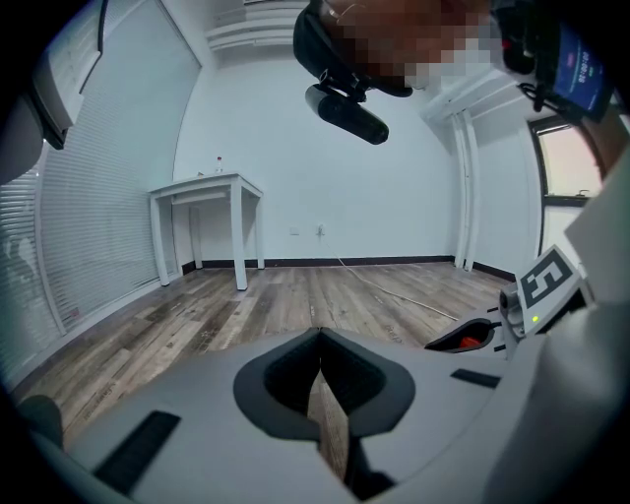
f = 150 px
depth of the white table = 78 centimetres
lens-to-point x=264, y=178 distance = 130 centimetres
